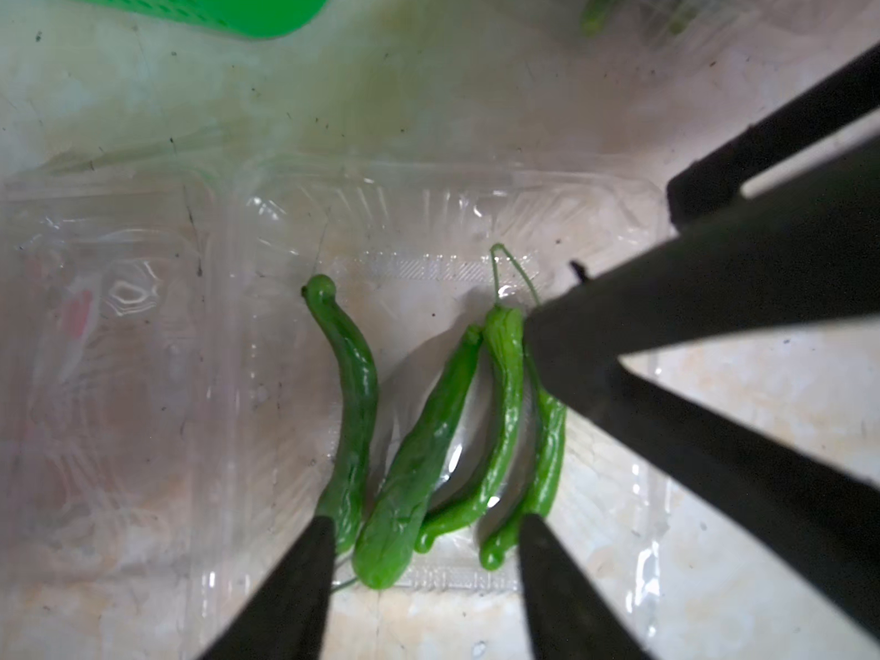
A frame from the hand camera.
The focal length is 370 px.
* **Up/down to aim the fingers at the green basket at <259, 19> (camera frame):** up
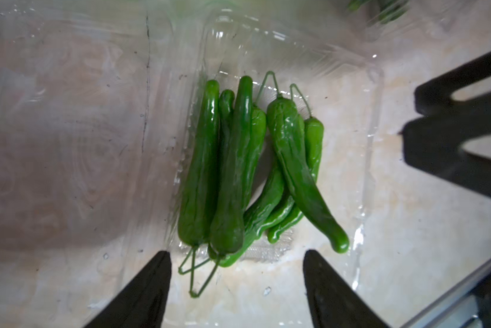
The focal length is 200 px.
* **Up/down to aim the fingers at the container at <387, 10> (camera frame):** up
